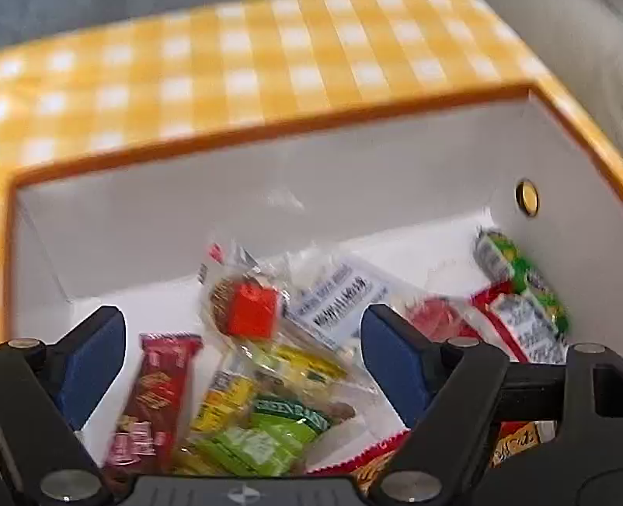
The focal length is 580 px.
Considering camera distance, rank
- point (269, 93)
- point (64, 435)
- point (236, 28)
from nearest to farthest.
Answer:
point (64, 435)
point (269, 93)
point (236, 28)

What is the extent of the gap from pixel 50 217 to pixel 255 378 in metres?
0.130

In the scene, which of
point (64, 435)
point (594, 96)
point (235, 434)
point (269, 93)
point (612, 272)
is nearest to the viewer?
point (64, 435)

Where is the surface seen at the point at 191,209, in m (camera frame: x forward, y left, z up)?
(0.298, 0.062, 0.022)

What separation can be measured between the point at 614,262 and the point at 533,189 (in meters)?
0.076

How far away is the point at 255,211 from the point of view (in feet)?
1.033

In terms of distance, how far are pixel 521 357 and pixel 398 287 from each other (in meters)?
0.078

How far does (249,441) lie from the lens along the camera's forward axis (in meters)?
0.249

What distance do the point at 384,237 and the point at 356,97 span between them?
149mm

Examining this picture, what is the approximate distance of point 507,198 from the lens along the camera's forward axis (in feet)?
1.196

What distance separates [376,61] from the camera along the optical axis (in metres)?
0.496

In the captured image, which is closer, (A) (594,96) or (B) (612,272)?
(B) (612,272)

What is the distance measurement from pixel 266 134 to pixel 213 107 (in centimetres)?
19.1

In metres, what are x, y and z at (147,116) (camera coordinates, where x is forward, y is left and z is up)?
(0.441, 0.130, 0.108)

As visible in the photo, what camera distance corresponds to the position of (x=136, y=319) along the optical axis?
328mm

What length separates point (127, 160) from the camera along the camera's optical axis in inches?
10.26

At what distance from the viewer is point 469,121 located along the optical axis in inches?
12.37

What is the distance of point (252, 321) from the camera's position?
0.289 metres

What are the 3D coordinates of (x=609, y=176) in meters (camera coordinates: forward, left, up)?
(0.269, -0.154, 0.034)

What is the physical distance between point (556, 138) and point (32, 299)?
28.6 centimetres

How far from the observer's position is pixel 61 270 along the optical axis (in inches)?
11.99

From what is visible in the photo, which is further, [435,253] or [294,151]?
[435,253]

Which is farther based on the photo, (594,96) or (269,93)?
(594,96)
